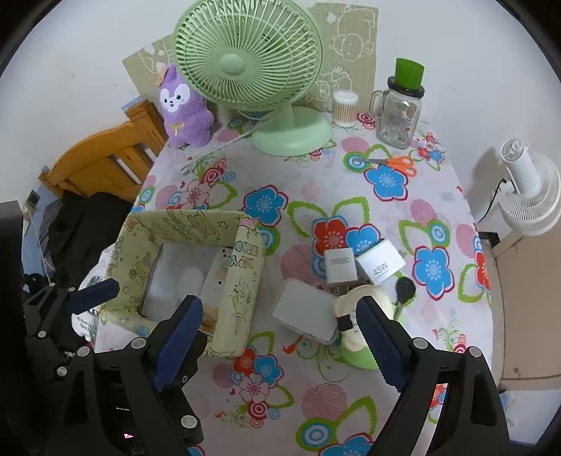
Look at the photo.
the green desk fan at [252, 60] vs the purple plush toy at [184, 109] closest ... The green desk fan.
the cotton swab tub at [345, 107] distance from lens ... 0.37 metres.
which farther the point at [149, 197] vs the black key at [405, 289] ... The point at [149, 197].
